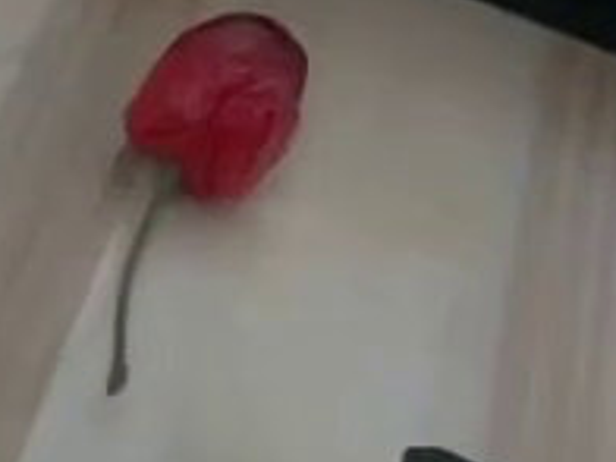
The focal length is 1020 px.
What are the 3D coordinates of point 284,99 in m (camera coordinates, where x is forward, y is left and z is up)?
(0.134, 0.004, 0.017)

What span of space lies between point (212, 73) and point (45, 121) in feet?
0.079

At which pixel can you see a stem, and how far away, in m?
(143, 271), 0.129 m

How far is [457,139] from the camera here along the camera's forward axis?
159 millimetres

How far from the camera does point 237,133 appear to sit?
13.1 centimetres

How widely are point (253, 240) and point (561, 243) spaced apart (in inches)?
1.79

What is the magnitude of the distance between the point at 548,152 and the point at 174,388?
0.234 feet

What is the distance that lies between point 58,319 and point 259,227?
31 millimetres

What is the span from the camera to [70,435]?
0.376ft

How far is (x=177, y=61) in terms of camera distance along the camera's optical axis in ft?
0.430

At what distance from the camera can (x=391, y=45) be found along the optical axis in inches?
6.47

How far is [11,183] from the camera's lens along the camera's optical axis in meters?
0.129

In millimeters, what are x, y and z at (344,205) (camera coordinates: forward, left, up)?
(146, -4, 3)

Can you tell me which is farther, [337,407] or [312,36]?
[312,36]

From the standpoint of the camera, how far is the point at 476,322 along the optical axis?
14.4 centimetres

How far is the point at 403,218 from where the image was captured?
0.148 m
